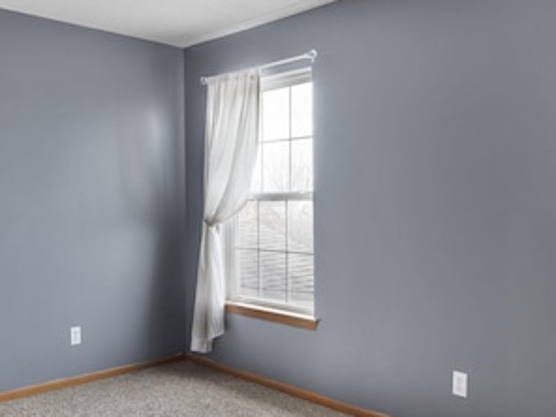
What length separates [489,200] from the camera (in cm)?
297

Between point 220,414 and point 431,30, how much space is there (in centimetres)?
239

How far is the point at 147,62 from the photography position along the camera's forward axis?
4.51m

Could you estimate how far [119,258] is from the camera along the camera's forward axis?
438 cm

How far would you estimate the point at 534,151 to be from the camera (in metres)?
2.81

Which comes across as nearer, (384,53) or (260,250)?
(384,53)

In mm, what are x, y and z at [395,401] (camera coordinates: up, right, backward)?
(-1009, 617, -3399)

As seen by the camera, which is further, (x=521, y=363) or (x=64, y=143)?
(x=64, y=143)

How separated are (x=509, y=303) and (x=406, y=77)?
124cm

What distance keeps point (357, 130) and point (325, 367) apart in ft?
4.63

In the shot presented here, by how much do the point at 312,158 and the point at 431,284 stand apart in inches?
42.9

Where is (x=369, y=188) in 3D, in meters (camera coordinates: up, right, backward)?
(0.12, 0.51, -3.49)

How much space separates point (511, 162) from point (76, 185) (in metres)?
2.73

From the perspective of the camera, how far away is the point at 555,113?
2732mm

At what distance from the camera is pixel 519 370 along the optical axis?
2896 millimetres

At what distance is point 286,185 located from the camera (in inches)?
161

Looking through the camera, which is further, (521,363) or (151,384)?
(151,384)

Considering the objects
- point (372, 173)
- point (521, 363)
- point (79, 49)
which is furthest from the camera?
point (79, 49)

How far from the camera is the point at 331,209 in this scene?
371cm

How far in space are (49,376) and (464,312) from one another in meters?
2.62

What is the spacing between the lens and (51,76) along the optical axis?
3978mm

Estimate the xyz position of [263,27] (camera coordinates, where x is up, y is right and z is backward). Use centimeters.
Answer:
(122, -10, -408)

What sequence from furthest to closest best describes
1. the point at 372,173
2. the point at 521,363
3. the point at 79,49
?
the point at 79,49, the point at 372,173, the point at 521,363
